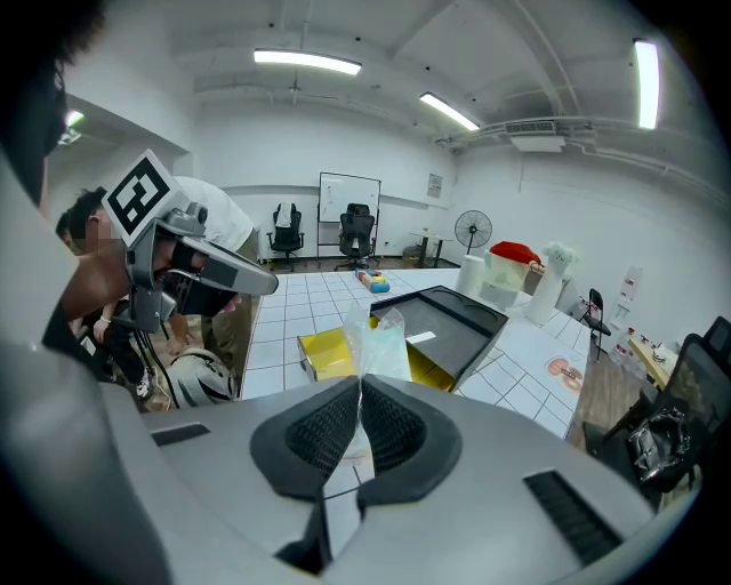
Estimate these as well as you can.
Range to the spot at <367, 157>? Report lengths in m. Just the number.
2.96
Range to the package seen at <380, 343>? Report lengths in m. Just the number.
0.13
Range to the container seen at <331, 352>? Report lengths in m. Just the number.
0.31
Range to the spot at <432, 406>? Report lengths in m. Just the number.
0.06
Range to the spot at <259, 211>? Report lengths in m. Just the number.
2.77
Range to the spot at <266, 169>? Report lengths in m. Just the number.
2.50
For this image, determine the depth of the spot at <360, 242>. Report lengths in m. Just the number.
2.41
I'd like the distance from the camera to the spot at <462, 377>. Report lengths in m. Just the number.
0.21
